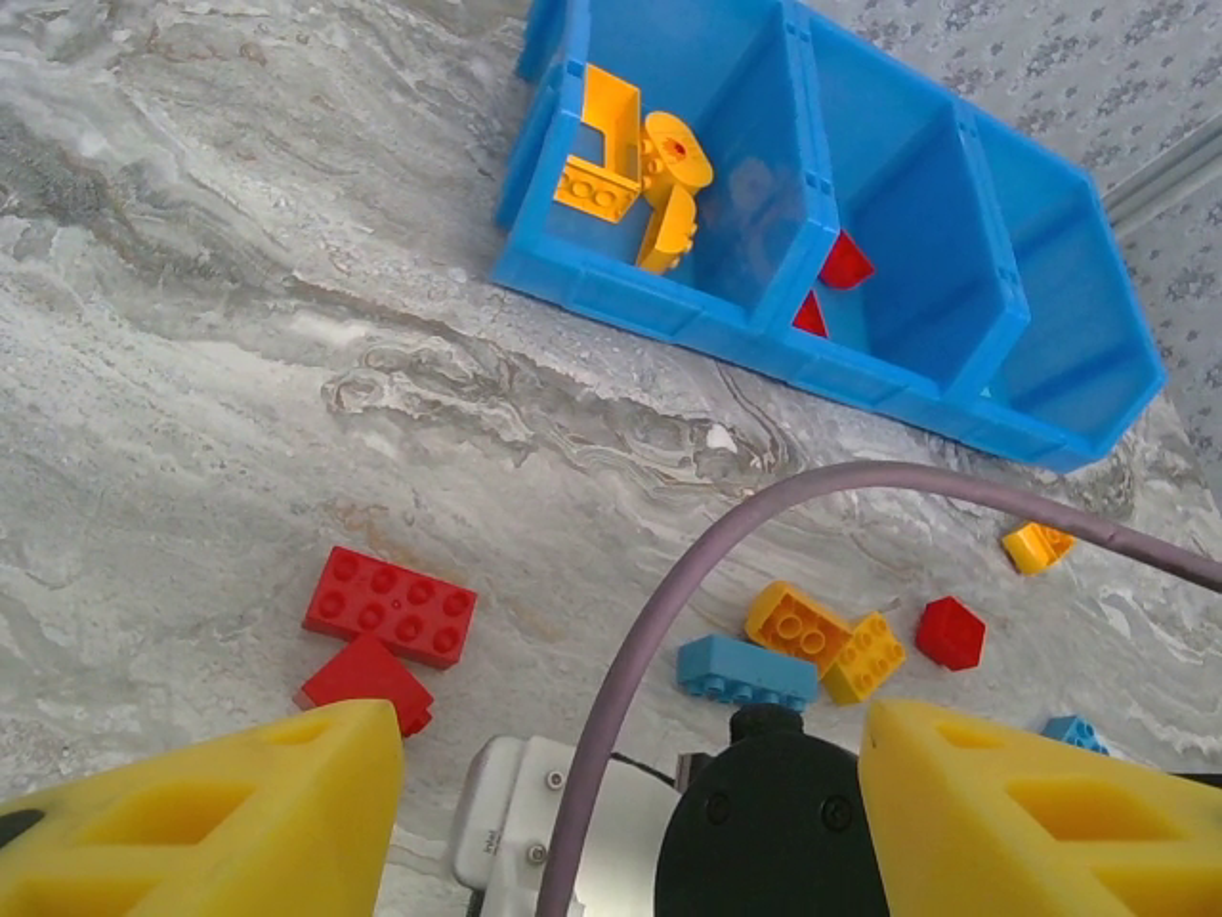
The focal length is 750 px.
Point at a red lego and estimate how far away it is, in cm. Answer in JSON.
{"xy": [413, 612], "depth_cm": 31.0}
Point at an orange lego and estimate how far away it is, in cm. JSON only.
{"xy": [787, 621], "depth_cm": 39.4}
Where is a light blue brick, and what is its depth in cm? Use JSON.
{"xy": [728, 669], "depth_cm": 35.4}
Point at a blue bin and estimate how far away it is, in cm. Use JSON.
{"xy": [995, 333], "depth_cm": 45.8}
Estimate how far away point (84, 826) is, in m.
0.062
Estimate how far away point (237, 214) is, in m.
0.367
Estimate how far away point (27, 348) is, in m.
0.300
